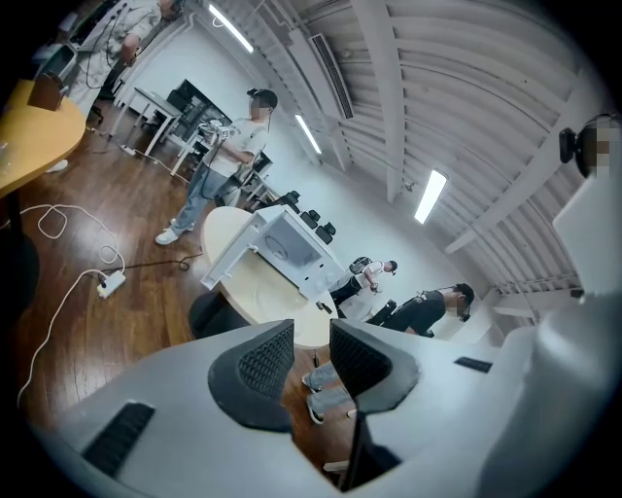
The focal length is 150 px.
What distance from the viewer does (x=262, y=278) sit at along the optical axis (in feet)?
1.96

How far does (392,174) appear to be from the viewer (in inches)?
95.17

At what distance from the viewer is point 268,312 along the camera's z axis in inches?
18.68

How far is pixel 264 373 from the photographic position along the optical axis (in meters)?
0.07

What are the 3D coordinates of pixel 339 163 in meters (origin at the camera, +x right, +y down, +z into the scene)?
(0.828, -2.498, 3.940)

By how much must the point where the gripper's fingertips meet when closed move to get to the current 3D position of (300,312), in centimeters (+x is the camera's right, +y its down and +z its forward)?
(-5.6, 23.7, 52.5)

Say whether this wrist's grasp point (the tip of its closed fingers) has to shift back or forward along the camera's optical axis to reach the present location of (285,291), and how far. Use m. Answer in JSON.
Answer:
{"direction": "forward", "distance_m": 0.554}

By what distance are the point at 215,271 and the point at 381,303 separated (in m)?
3.17

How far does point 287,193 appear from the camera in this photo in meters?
4.37

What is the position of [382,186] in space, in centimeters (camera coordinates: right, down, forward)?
(179.9, -158.8, 336.3)

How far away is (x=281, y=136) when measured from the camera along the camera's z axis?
3457 millimetres

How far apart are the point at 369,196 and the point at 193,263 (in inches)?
146.79

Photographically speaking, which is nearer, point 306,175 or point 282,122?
point 282,122

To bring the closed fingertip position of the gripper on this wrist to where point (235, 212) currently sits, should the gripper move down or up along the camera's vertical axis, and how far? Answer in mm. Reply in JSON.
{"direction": "up", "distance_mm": 272}

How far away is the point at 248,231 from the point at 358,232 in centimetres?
331.6

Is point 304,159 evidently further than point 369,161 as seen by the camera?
Yes

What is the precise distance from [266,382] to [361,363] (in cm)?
5.6

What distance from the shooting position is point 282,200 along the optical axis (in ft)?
8.15

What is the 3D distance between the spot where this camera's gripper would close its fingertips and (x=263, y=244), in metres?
0.68

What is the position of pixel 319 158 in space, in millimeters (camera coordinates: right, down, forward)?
(248, -2896, 4257)

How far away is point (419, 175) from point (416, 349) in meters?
3.10

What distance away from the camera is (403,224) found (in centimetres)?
296.4

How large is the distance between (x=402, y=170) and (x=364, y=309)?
2.93 meters

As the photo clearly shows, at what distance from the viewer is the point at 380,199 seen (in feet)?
10.88

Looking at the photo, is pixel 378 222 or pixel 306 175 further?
pixel 306 175

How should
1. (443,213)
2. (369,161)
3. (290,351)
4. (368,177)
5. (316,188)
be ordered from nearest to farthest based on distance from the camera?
(290,351) < (443,213) < (369,161) < (368,177) < (316,188)

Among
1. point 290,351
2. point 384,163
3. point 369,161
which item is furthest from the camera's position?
point 369,161
